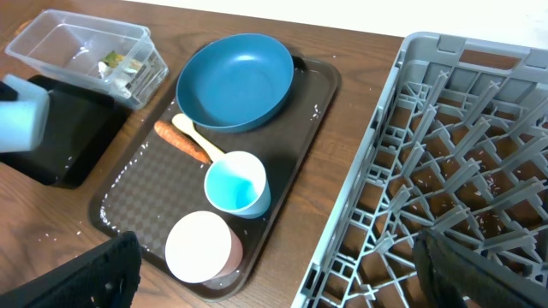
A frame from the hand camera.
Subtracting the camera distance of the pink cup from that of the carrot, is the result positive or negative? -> positive
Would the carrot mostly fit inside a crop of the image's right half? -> no
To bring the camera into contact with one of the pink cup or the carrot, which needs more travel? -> the carrot
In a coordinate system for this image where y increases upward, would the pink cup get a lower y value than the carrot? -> yes
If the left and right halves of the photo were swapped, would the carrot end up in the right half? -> yes
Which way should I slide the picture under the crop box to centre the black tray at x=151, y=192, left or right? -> right
